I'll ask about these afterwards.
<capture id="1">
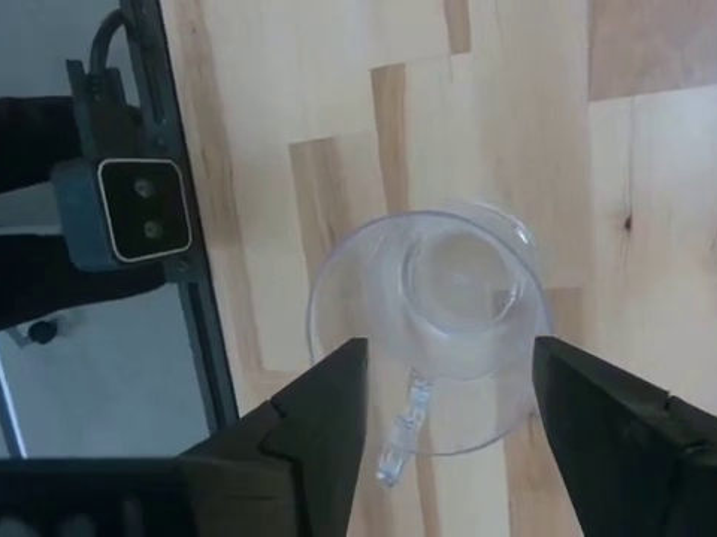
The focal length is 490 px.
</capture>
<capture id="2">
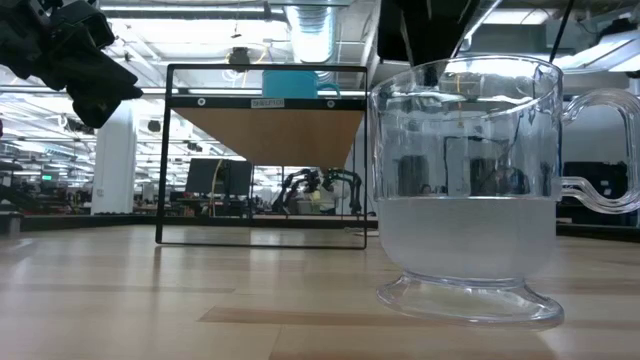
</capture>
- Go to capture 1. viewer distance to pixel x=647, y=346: 19.0 centimetres
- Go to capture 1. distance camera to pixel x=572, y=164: 18.7 centimetres
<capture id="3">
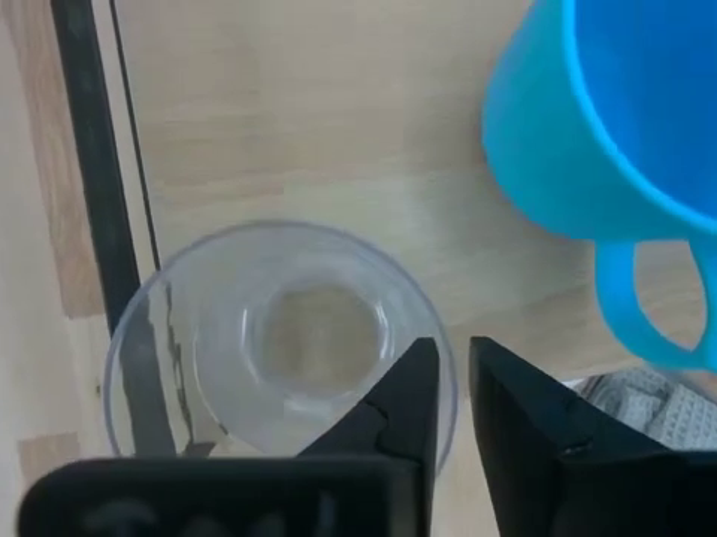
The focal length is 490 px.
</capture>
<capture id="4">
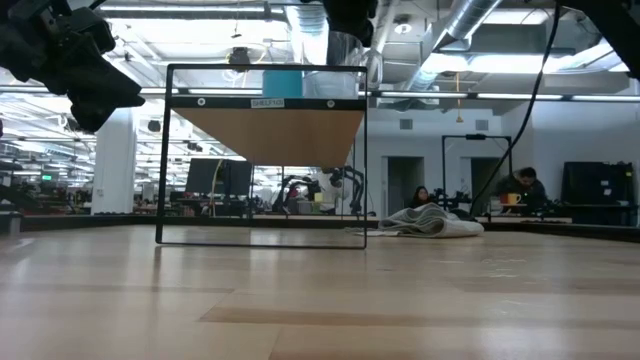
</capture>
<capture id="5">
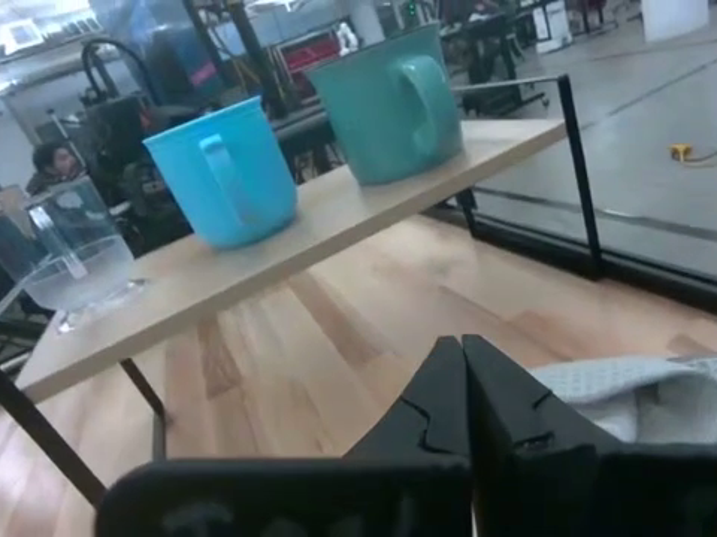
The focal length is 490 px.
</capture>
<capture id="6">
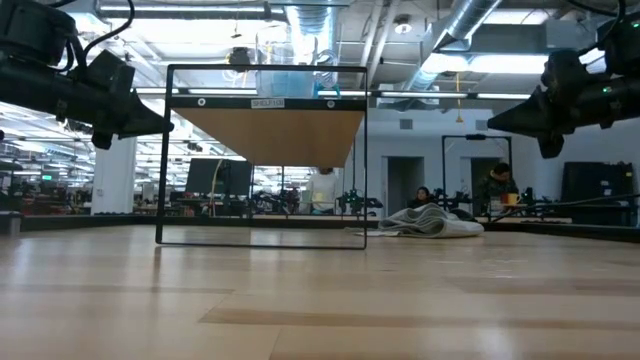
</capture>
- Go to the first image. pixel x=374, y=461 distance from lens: 24.6 centimetres
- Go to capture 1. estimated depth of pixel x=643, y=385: 7.6 centimetres
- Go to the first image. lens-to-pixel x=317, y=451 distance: 6.6 centimetres
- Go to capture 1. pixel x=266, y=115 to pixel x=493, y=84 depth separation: 3.7 centimetres
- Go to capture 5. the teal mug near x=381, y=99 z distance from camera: 34.3 centimetres
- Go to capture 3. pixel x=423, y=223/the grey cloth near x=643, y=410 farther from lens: The grey cloth near x=643, y=410
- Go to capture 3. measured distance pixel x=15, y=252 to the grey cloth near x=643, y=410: 42.8 centimetres
